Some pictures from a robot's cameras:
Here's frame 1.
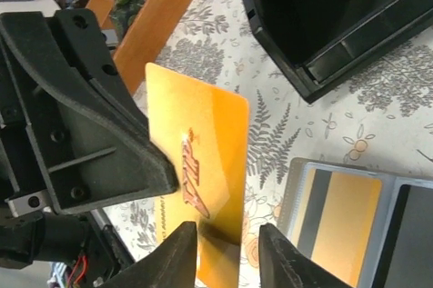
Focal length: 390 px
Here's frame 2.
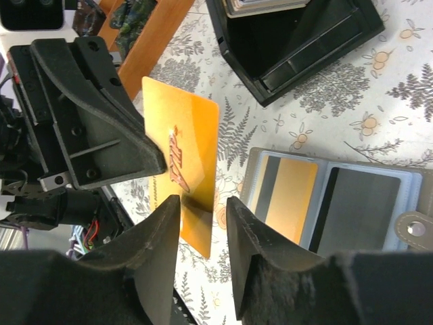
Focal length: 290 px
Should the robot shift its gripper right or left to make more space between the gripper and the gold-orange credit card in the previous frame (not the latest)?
Left.
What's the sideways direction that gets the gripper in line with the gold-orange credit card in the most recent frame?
Right.
